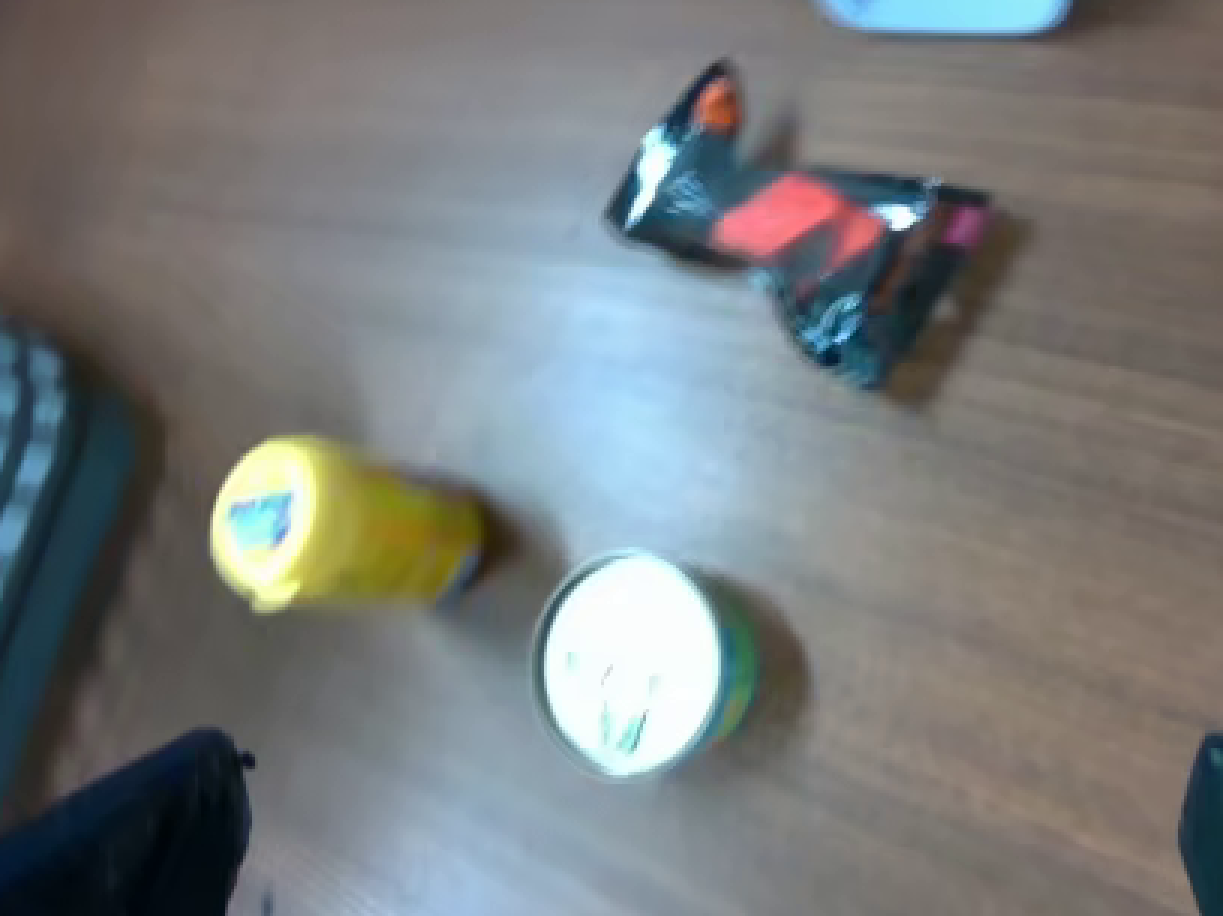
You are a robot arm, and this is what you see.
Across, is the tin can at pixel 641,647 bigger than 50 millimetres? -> Yes
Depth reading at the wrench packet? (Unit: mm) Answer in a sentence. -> Relative to the camera, the wrench packet sits at a depth of 349 millimetres.
